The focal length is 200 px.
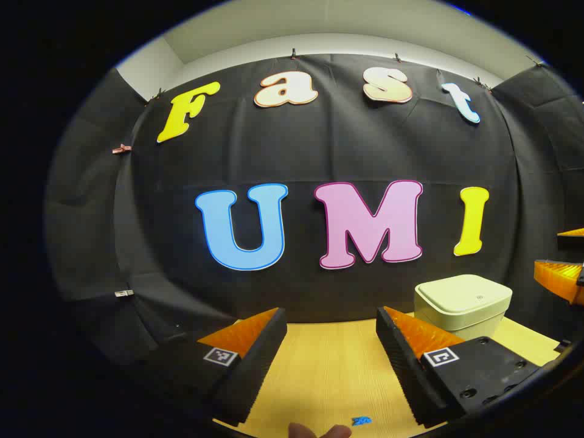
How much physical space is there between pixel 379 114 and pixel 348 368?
38.15 inches

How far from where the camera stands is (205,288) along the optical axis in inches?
26.11

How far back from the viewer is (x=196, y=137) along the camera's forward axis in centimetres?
67.0

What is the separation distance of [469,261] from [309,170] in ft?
2.400

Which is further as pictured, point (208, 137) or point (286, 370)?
point (208, 137)

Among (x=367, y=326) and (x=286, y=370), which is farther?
(x=367, y=326)

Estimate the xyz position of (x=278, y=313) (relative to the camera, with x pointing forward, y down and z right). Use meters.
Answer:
(0.139, 0.085, -0.014)

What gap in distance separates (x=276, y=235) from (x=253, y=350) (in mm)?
525

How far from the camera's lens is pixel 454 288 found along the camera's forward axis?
0.312 metres

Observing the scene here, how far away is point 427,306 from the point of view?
0.300m

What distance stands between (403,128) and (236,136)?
61.4cm

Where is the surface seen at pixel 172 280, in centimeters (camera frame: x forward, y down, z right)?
(65.6, 27.3, -50.6)

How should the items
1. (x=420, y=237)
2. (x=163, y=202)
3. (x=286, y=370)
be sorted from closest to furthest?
(x=286, y=370) → (x=420, y=237) → (x=163, y=202)

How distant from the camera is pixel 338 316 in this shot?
64.2 cm

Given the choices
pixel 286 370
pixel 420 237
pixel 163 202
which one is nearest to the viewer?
pixel 286 370

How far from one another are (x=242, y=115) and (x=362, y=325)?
40.72 inches

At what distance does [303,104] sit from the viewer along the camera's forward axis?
615mm

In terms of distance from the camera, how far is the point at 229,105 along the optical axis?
661 millimetres

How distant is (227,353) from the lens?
2.79 inches

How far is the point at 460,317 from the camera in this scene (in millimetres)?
206

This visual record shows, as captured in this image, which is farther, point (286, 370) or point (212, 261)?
point (212, 261)

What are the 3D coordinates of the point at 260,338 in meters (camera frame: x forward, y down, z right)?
(0.098, 0.082, -0.024)

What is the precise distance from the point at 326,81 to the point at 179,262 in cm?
100.0
